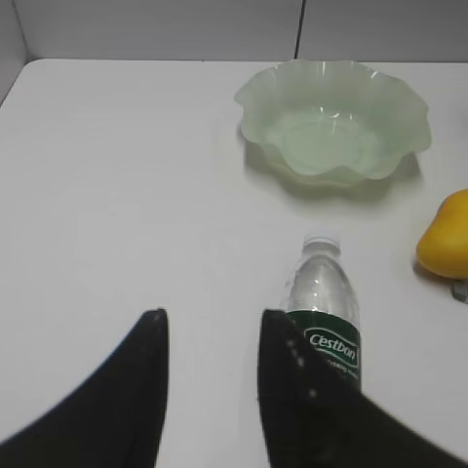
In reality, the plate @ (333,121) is 19.8 centimetres wide.
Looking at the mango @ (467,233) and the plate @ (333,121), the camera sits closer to the mango.
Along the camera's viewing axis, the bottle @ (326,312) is 35.2 centimetres out.
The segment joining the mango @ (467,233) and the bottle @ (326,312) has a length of 15.1 centimetres.
